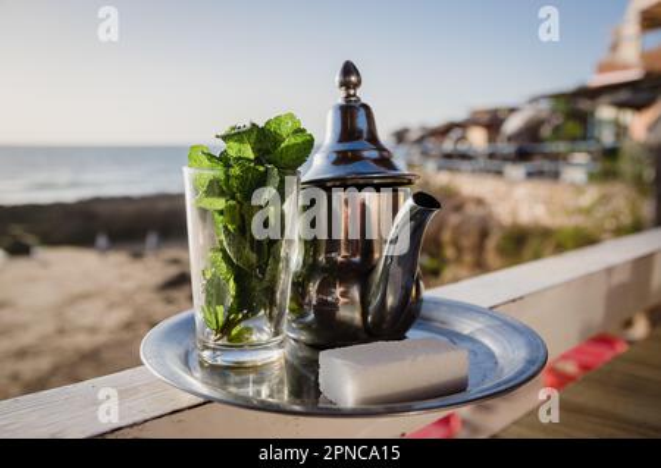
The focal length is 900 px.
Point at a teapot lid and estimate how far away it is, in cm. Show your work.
Position in the image: (353, 143)
Edge pixels: (344, 62), (359, 184)
Size in pixels = √((359 − 344)² + (184 − 62)²) = 123 px
Real size ≈ 6.8 cm
Distance from the camera = focal length × real size ÷ size in pixels = 900 × 6.8 ÷ 123 = 49.8 cm
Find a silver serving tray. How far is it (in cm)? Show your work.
Position in the image: (298, 367)
Edge pixels: (154, 373), (545, 352)
Size in pixels = √((545 − 154)² + (373 − 352)²) = 392 px
Real size ≈ 20.5 cm
Distance from the camera = focal length × real size ÷ size in pixels = 900 × 20.5 ÷ 392 = 47.1 cm
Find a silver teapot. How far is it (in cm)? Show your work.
Position in the image: (360, 235)
Edge pixels: (351, 344), (354, 65)
Size in pixels = √((354 − 351)² + (344 − 65)²) = 279 px
Real size ≈ 15.2 cm
Distance from the camera = focal length × real size ÷ size in pixels = 900 × 15.2 ÷ 279 = 49.0 cm
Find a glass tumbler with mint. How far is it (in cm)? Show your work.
Position in the image: (246, 239)
Edge pixels: (234, 366), (254, 125)
Size in pixels = √((254 − 234)² + (366 − 125)²) = 242 px
Real size ≈ 12.3 cm
Distance from the camera = focal length × real size ÷ size in pixels = 900 × 12.3 ÷ 242 = 45.7 cm
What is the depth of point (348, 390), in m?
0.419
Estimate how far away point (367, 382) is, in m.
0.420
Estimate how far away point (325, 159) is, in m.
0.500
